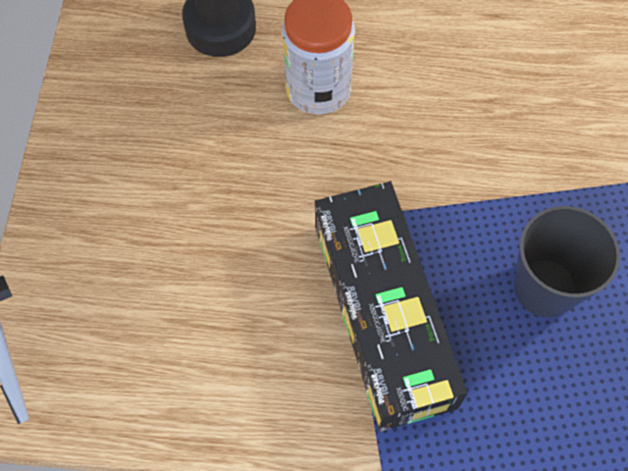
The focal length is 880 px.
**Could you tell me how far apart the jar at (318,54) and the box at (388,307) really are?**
Around 25.4 cm

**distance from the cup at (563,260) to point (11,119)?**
Around 128.7 cm

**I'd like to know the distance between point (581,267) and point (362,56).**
Around 33.4 cm

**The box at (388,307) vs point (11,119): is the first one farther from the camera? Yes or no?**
No

